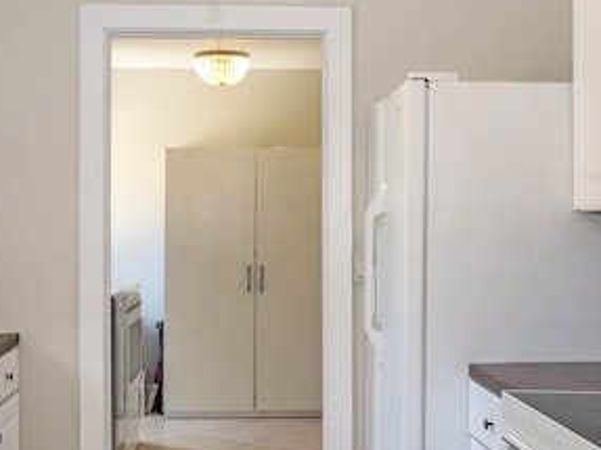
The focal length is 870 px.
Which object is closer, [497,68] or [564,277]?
[564,277]

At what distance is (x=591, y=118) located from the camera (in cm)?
247

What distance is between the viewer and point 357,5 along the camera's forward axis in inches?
131

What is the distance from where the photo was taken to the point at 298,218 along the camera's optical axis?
19.0ft

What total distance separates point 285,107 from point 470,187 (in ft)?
12.9

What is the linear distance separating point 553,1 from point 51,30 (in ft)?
6.34

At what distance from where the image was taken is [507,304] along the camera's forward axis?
260 cm

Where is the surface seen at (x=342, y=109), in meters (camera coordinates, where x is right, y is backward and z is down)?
(0.16, -3.29, -0.44)

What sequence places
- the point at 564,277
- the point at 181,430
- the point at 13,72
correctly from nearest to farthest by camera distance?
the point at 564,277 < the point at 13,72 < the point at 181,430

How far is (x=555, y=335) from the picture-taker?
2622 millimetres

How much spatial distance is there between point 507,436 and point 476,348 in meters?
0.42

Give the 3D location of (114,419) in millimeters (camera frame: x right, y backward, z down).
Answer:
(-846, -3898, 882)

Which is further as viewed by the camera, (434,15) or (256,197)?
(256,197)

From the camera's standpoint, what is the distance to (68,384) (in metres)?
3.23

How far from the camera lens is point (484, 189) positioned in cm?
258

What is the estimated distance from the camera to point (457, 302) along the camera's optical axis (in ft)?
8.44

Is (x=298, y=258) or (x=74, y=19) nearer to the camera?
(x=74, y=19)

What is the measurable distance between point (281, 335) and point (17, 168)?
2.88 m

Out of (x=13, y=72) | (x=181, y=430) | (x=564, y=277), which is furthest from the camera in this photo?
(x=181, y=430)

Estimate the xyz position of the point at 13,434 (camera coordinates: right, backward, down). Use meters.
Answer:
(-1.04, -3.11, 0.76)

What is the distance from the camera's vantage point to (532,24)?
3377 millimetres

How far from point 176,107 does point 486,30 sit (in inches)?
134

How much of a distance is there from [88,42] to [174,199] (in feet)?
8.43
